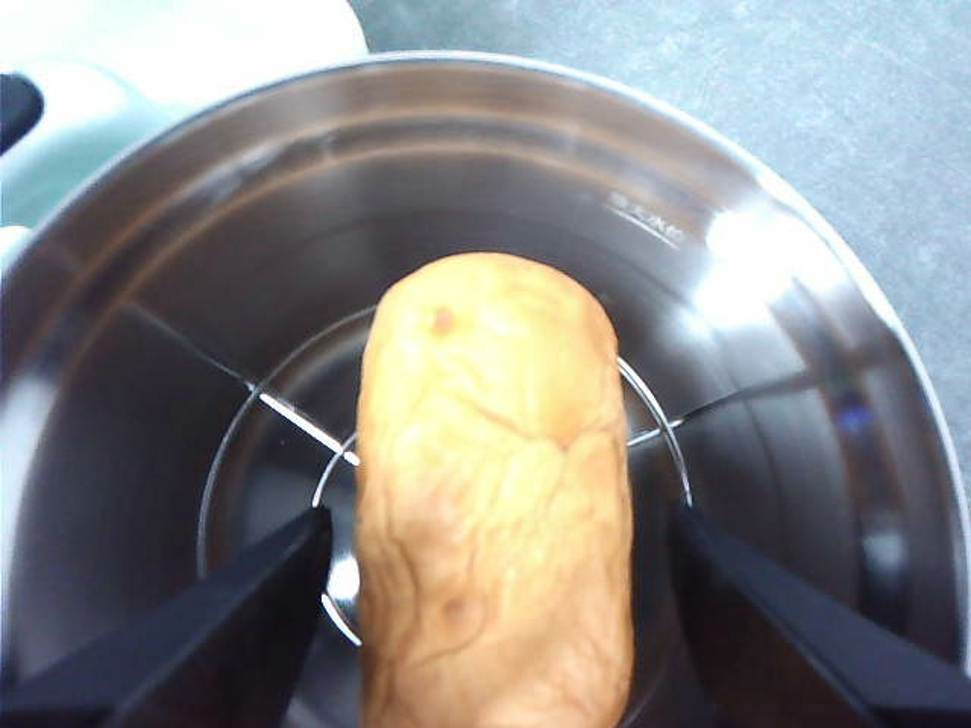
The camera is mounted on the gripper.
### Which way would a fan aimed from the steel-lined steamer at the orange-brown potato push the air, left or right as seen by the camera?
left

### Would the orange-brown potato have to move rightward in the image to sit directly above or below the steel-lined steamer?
yes

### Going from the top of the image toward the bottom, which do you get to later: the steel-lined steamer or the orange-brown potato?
the orange-brown potato

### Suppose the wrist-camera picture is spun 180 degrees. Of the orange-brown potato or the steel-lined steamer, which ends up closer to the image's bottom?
the steel-lined steamer

